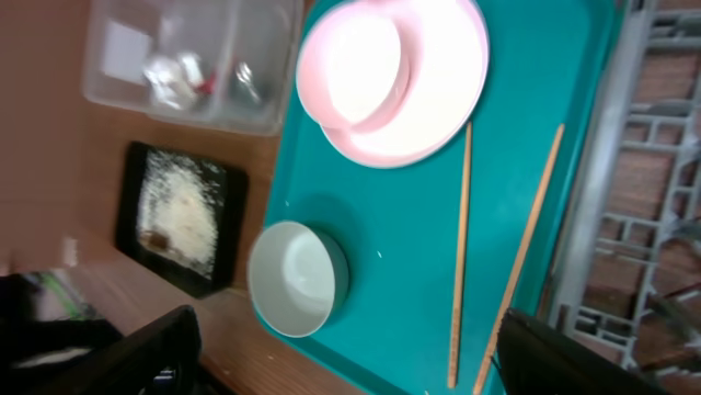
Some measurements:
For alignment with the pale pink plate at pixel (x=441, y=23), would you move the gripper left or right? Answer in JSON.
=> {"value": "right"}
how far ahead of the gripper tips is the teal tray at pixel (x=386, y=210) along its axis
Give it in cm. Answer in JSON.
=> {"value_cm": 25.5}
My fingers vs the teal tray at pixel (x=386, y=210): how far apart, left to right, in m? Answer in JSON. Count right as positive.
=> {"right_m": 0.038}
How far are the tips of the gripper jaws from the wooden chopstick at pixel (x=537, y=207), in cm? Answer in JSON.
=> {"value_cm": 25.0}
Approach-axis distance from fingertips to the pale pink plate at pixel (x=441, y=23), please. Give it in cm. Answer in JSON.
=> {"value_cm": 29.7}
